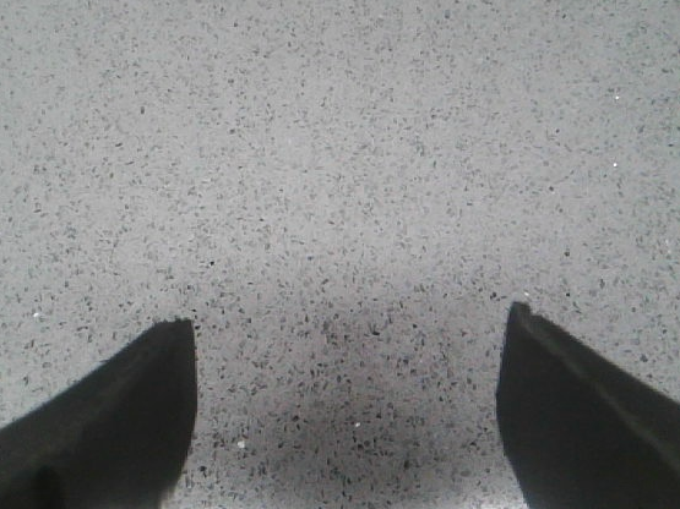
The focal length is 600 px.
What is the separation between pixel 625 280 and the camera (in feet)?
0.907

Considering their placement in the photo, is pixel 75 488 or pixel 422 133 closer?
pixel 75 488

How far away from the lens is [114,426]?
83 millimetres

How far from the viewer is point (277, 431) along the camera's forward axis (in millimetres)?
261

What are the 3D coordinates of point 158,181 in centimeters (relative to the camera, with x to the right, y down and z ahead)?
(-8.9, -3.6, 29.6)

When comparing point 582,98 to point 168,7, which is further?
point 168,7

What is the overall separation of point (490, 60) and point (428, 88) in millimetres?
38

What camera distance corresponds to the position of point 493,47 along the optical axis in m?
0.315

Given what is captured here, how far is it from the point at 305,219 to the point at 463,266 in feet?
0.255

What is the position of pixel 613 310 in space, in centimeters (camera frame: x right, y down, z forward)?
(12.3, 2.5, 27.3)

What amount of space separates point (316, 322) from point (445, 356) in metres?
0.059

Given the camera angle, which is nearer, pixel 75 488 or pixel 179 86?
pixel 75 488

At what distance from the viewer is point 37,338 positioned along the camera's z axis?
27.4cm

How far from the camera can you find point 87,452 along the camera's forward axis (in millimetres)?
76

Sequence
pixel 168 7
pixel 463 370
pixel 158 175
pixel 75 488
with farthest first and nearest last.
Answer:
1. pixel 168 7
2. pixel 158 175
3. pixel 463 370
4. pixel 75 488

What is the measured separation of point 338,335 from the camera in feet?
0.892

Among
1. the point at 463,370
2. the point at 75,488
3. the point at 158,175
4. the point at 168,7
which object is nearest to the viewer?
the point at 75,488

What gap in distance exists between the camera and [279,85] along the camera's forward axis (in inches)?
12.23

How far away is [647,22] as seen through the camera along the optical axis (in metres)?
0.318

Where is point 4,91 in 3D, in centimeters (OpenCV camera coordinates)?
(-17.5, -8.5, 31.3)

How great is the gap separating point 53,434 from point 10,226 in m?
0.251

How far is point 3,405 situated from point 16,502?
234mm

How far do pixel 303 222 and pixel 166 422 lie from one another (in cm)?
19.3
